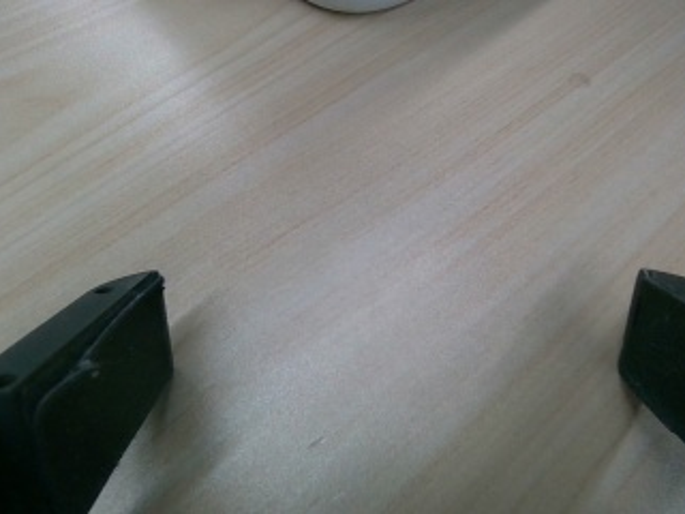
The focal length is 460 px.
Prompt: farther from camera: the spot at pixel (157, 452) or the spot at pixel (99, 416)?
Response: the spot at pixel (157, 452)

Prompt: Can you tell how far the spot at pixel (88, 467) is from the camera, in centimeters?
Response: 6.4 cm

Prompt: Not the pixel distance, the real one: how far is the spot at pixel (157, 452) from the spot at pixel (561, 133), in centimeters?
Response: 12.4 cm

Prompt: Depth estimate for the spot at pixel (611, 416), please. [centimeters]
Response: 9.2 cm

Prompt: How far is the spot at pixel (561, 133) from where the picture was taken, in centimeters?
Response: 12.4 cm

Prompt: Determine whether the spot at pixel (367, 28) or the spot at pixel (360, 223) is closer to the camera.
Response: the spot at pixel (360, 223)

